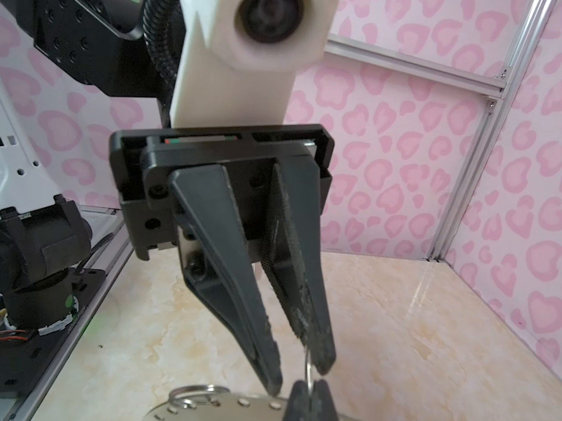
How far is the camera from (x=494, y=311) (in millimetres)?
604

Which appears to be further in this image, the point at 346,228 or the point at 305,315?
the point at 346,228

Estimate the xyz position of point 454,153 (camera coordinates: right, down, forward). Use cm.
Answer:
(42.4, -13.0, 70.5)

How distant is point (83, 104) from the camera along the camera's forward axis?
61.8cm

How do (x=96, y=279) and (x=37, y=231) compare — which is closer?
(x=37, y=231)

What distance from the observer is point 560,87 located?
1.753ft

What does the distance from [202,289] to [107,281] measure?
425 millimetres

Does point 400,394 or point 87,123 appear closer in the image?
point 400,394

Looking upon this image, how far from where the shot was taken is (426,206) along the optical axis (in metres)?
0.75

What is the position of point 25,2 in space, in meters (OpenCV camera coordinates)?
(-0.158, -0.122, 0.211)

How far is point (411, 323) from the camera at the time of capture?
50.7 centimetres

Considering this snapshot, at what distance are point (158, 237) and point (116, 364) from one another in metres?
0.29

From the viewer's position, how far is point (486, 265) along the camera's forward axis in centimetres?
64.1

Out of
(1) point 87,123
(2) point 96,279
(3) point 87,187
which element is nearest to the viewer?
(2) point 96,279

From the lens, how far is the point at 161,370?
36.7 centimetres

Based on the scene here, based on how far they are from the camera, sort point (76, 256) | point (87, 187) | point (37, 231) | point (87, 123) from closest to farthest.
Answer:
1. point (37, 231)
2. point (76, 256)
3. point (87, 123)
4. point (87, 187)

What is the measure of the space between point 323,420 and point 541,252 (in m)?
0.66

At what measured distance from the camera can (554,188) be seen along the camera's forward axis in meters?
0.52

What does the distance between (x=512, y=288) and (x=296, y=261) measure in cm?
66.3

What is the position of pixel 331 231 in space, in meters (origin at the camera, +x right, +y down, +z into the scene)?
(0.132, 0.051, 0.762)

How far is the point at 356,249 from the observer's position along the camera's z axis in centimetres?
78.8

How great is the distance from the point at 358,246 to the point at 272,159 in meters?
0.69

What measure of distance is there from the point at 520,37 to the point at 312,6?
76.4 cm
